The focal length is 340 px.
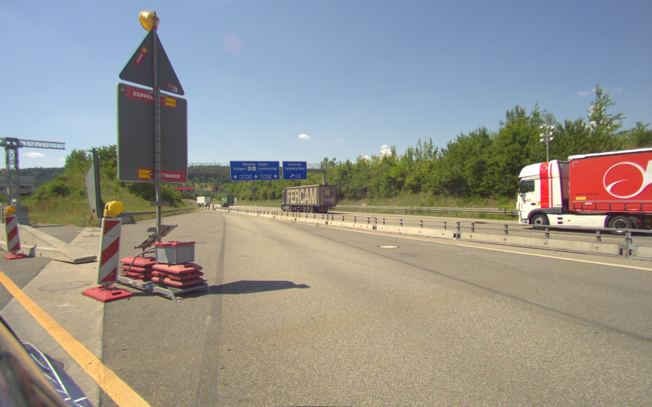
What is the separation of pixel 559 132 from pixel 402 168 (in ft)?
80.2

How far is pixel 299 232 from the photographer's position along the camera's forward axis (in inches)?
705

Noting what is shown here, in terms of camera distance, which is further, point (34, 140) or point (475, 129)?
point (475, 129)

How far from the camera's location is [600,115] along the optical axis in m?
40.6

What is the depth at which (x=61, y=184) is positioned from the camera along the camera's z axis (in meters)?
51.4

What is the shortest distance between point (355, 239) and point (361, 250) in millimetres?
3767

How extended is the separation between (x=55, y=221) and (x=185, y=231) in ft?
64.7

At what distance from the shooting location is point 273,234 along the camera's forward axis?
16.7 m

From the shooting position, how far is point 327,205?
44520 millimetres

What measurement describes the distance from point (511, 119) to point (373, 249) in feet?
119

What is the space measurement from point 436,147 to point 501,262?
47254 millimetres

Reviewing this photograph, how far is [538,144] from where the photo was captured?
3274 cm

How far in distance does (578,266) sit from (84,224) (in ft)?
91.8

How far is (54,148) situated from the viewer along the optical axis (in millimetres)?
28401

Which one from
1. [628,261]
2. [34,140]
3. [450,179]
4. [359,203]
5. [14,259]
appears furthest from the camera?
[359,203]

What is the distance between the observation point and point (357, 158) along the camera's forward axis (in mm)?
68701

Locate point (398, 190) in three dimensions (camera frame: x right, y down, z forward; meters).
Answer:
(12.33, -1.90, 53.74)

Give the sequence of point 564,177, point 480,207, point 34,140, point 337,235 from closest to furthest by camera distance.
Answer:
1. point 337,235
2. point 564,177
3. point 34,140
4. point 480,207

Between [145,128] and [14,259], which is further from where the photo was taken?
[14,259]

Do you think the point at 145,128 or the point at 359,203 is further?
the point at 359,203

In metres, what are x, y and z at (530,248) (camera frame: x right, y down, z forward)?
(6.86, 1.47, 11.07)

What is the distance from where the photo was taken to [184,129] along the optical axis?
6.53 meters

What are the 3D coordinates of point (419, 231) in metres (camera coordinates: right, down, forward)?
(4.93, 1.44, 17.00)
